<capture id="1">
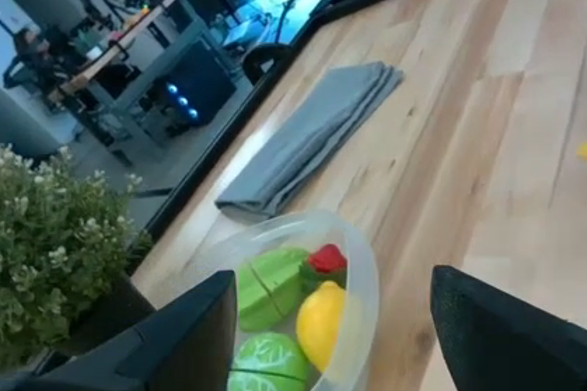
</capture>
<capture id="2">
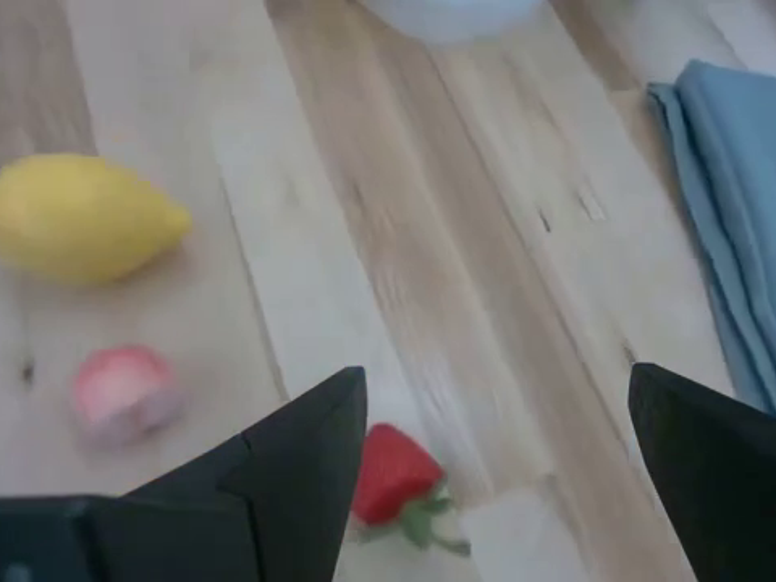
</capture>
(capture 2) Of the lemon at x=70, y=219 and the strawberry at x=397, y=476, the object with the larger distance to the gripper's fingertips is the lemon.
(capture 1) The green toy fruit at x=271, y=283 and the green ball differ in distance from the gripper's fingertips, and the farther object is the green toy fruit.
